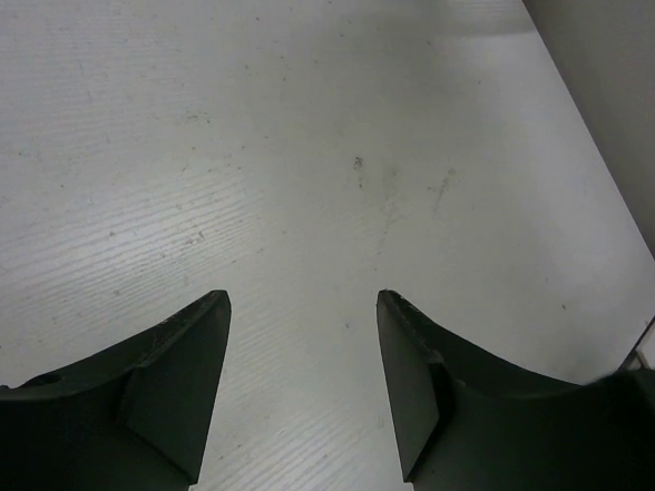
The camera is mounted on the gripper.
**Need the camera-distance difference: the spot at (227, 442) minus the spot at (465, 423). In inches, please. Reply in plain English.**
The gap is 5.8 inches.

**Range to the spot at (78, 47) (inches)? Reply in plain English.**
Maybe 8.8 inches.

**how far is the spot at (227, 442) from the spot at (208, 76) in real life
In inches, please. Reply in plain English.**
~8.2 inches

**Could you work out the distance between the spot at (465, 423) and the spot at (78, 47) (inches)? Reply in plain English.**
~10.1 inches

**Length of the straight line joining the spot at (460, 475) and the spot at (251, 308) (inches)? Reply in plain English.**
About 7.0 inches apart.

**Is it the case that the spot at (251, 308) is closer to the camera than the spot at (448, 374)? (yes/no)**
No.

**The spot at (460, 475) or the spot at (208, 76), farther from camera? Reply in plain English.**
The spot at (208, 76) is the farther one.

